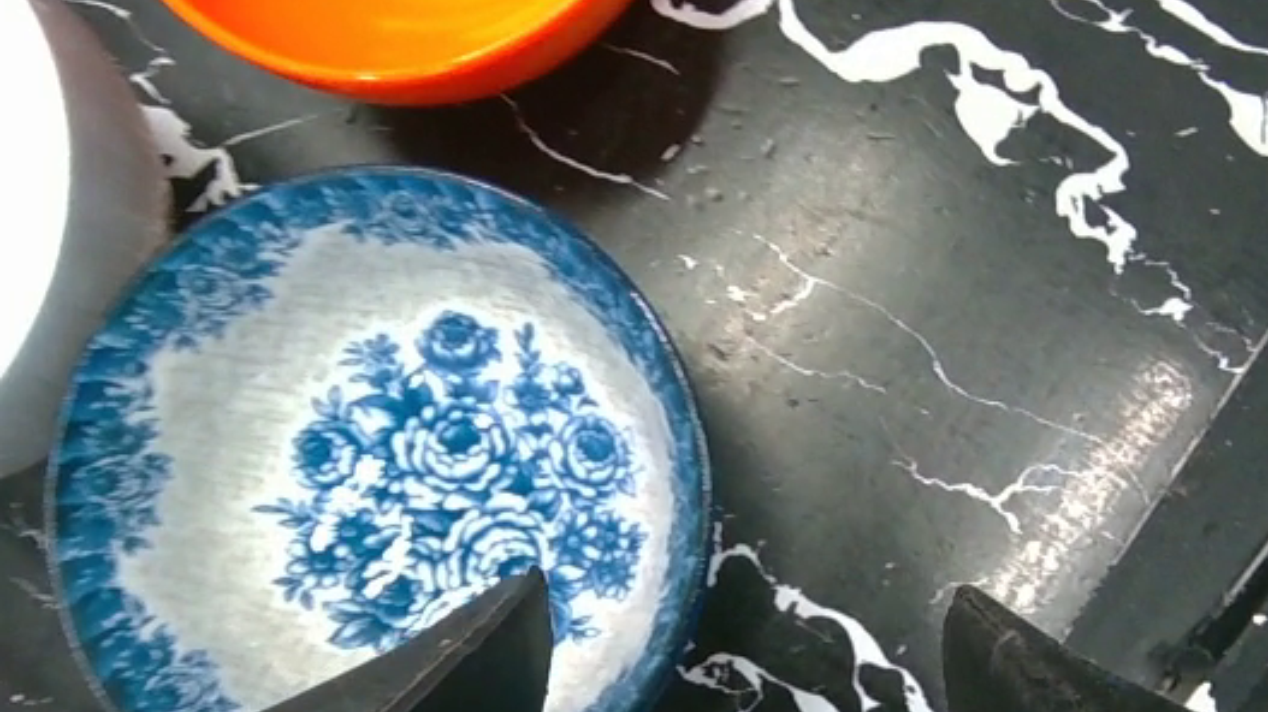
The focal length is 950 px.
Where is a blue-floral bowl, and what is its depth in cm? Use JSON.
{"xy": [381, 393], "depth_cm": 20.1}
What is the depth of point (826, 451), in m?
0.211
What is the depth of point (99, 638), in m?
0.165
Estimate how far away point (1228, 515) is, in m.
0.206
